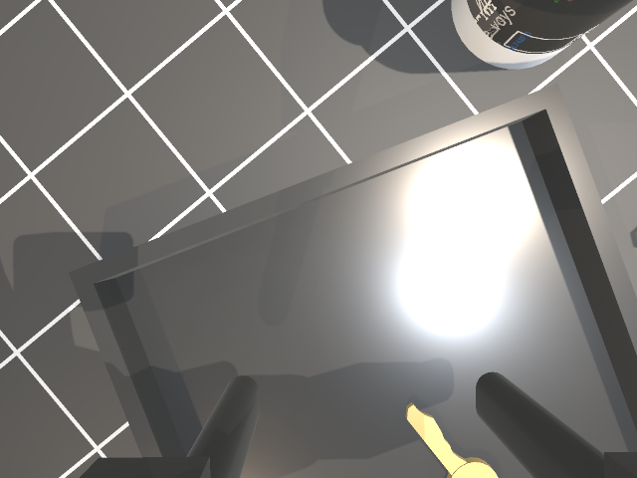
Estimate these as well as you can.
Question: distance camera the key at (444, 448)
Reply in plain English.
Answer: 6.6in from the camera.

Question: For this image, determine the depth of the tray at (391, 308). Reply in plain English.
Answer: Close to 6.6in.

Question: How far is the spot at pixel (21, 153) from where the picture was taken? Reply in plain English.
Answer: About 6.6in from the camera.

Question: How far is the spot at pixel (275, 45) from where the picture was taken? Reply in plain English.
Answer: 6.6in, roughly.

Question: Distance of the spot at pixel (14, 346) from the lens? Reply in plain English.
Answer: It's roughly 6.7in from the lens.

Question: How far into the scene is the spot at pixel (619, 354), counting from the camera? Reply in plain English.
Answer: About 6.4in from the camera.

Question: How much distance separates the camera from the spot at pixel (233, 267)? Reply in plain English.
Answer: 6.6in from the camera.

Question: For the log: distance between the key at (444, 448) and the tray at (391, 308)? Reply in plain English.
Answer: Roughly 2.2in in a straight line.

